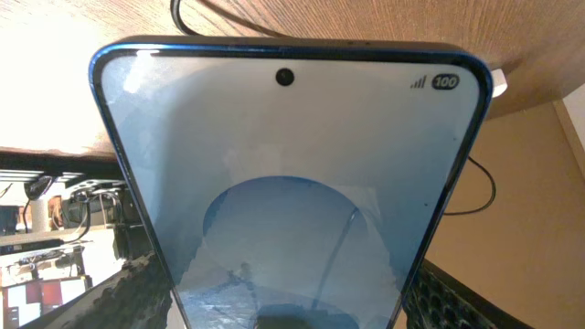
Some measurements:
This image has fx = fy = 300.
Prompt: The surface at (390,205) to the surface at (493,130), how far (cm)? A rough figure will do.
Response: 84 cm

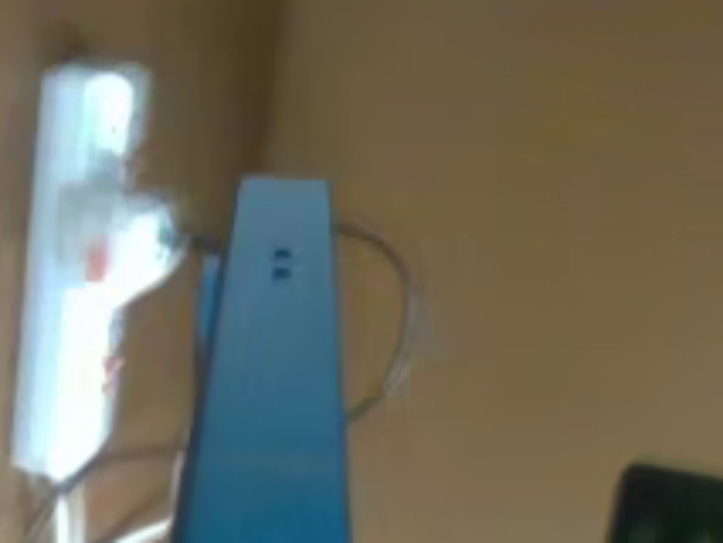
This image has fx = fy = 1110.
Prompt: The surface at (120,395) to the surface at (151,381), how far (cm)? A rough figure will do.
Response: 5 cm

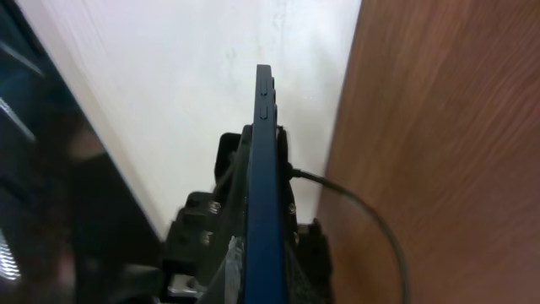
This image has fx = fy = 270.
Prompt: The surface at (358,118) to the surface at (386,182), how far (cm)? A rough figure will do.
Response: 12 cm

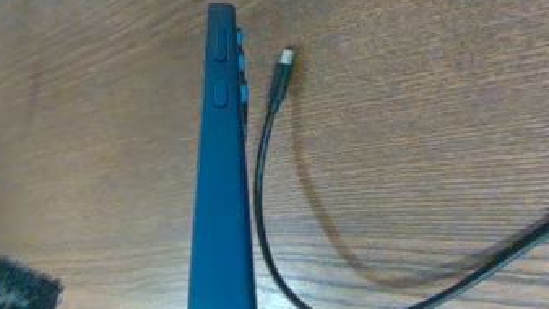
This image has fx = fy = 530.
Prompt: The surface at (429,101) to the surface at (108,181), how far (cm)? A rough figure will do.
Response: 26 cm

